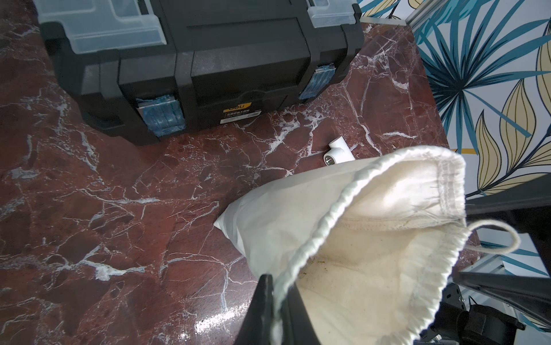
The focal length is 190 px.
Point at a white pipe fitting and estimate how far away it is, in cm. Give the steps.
Pixel: (339, 155)
Edge pixels: (324, 161), (348, 147)
Size in the image = √((348 − 324)² + (161 − 147)²) = 28 px
Actual size ≈ 6.0 cm
Depth = focal length × actual size ÷ size in the image = 190 × 6.0 ÷ 28 = 40.7 cm
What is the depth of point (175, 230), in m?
0.335
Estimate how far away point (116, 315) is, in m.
0.293
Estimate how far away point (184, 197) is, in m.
0.348
